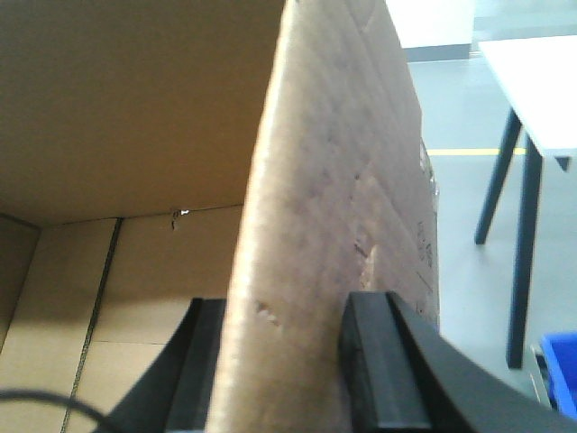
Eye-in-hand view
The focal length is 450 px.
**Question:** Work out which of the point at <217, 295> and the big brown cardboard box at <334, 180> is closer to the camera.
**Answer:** big brown cardboard box at <334, 180>

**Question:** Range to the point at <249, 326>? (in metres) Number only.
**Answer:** 0.077

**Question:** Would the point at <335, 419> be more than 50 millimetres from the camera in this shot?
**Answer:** yep

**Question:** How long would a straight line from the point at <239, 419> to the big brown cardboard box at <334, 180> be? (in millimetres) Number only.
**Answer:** 57

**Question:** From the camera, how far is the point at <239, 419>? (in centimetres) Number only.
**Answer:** 7.2

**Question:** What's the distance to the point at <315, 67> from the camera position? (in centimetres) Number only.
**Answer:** 10.2

